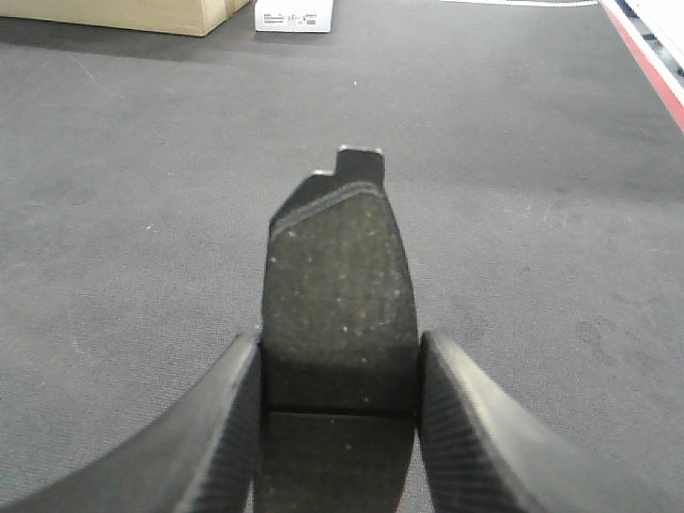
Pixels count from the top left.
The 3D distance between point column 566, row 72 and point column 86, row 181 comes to 0.722m.
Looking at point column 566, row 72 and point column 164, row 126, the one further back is point column 566, row 72.
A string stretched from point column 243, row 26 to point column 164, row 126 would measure 0.395m.
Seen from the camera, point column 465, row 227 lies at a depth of 0.541m.
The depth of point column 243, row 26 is 0.996m.
